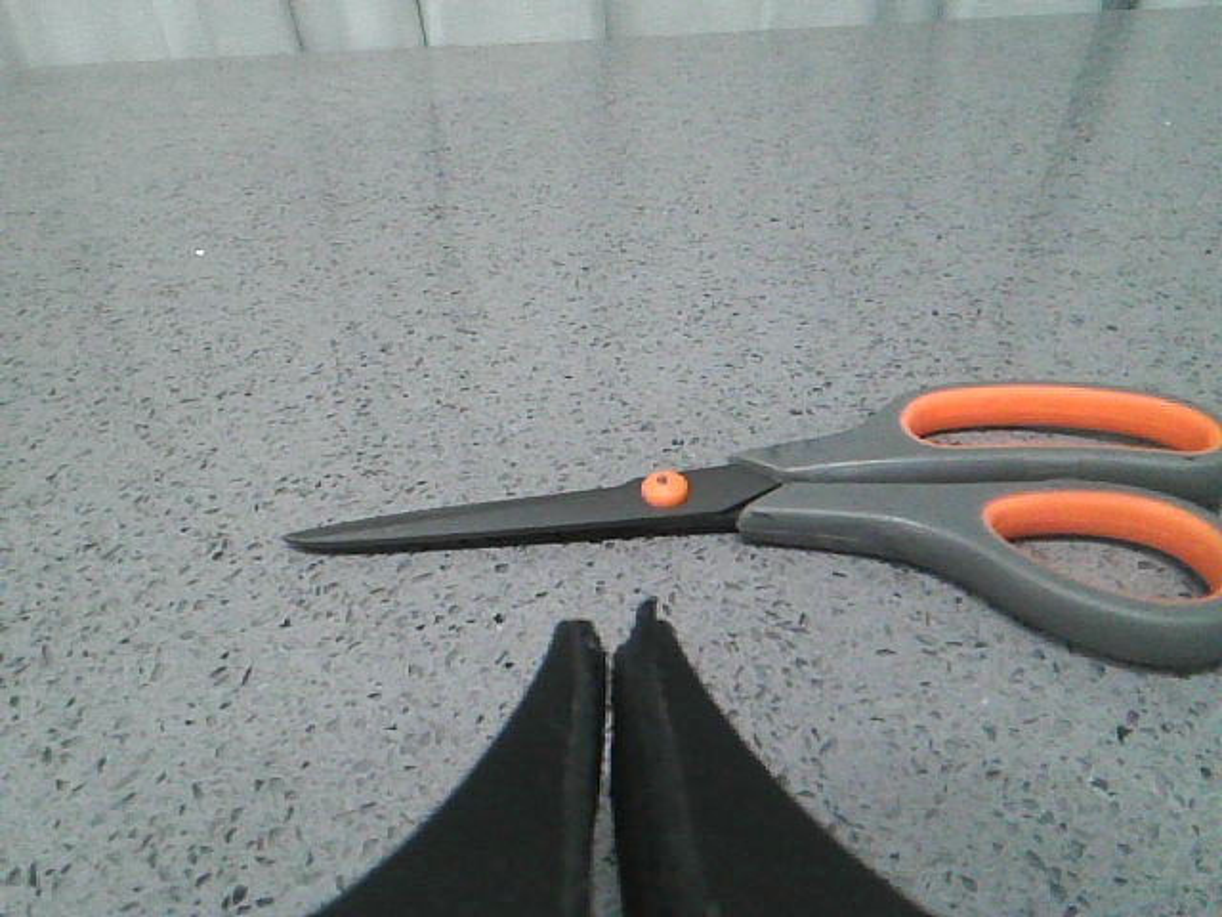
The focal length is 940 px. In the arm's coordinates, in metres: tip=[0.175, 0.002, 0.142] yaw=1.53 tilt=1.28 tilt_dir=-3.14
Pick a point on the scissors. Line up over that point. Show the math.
Scissors: pixel (875, 488)
Where the gripper would land: (633, 860)
Offset right in the image ≈ 0.052 m
Offset up in the image ≈ 0.075 m
Image right, in the arm's axes = (cos(yaw), sin(yaw)) = (cos(1.53), sin(1.53)) = (0.041, 0.999)
Image up, in the arm's axes = (-sin(yaw), cos(yaw)) = (-0.999, 0.041)
Move = offset right × image right + offset up × image up = 0.052 × (0.041, 0.999) + 0.075 × (-0.999, 0.041) = (-0.073, 0.055) m
Target = tip + move = (0.175, 0.002) + (-0.073, 0.055) = (0.102, 0.057) m
Length of the move = √((-0.073)² + 0.055²) = 0.091 m
Lined up already (within 0.02 m)? 0.091 ≥ 0.02, so no
